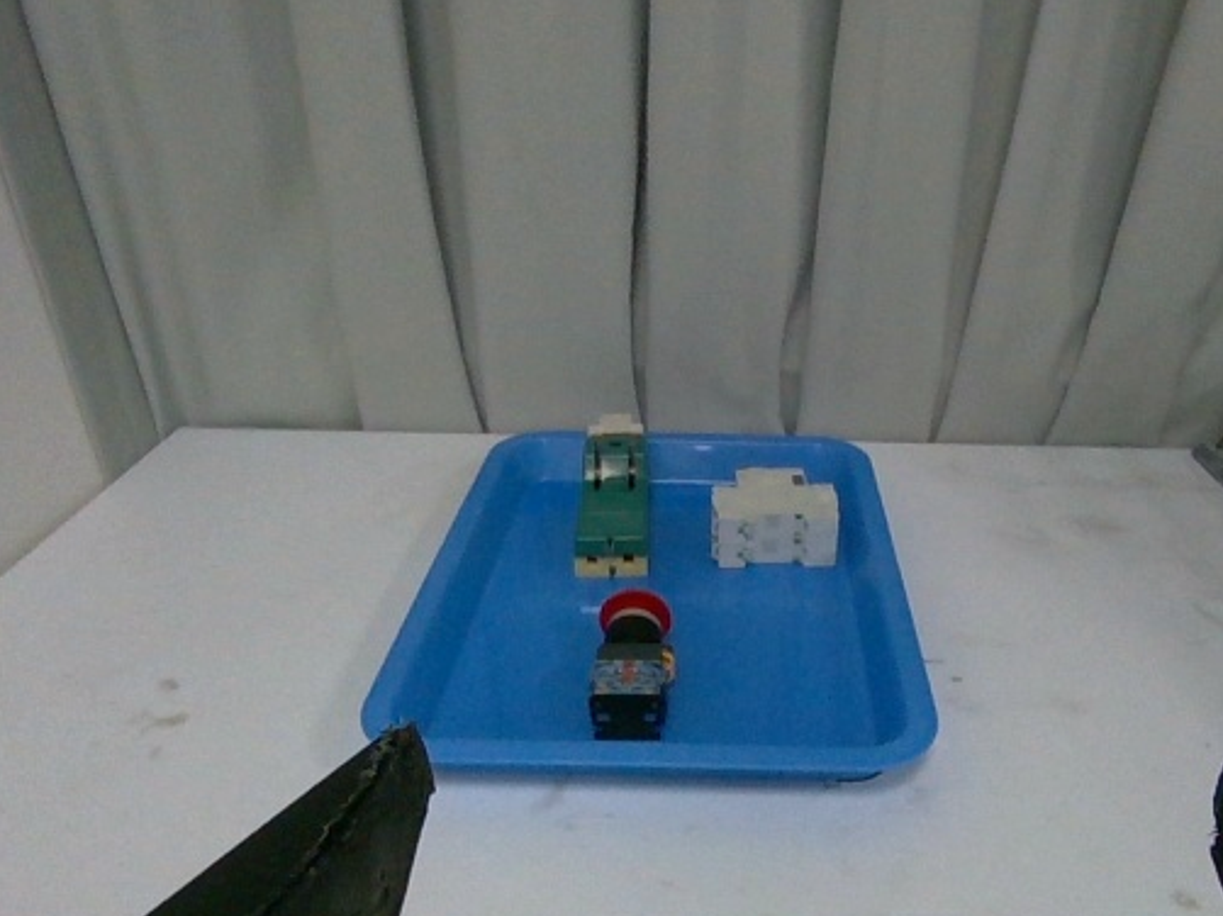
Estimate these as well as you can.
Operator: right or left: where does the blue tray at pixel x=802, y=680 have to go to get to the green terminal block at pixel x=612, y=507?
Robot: left
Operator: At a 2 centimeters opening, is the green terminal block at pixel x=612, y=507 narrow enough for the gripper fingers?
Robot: Nope
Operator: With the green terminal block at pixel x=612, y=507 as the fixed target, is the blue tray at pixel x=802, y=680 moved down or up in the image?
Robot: up
